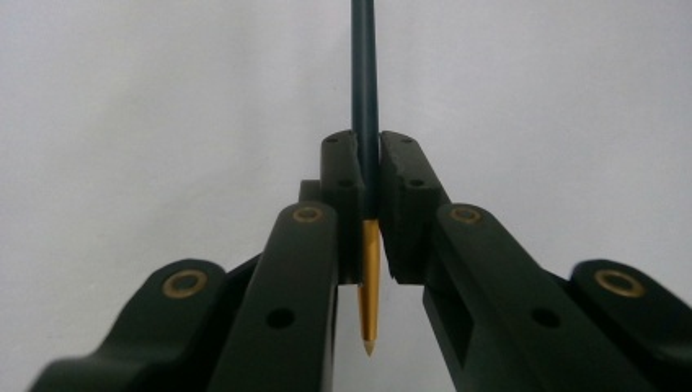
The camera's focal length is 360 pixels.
The depth of the pencil at [364, 74] is 9.4cm.
The additional distance from the camera to the surface at [416, 108], beyond the surface at [441, 218], is 8.5cm.
From the viewpoint of this photo, the surface at [286, 204] is 15.0cm away.
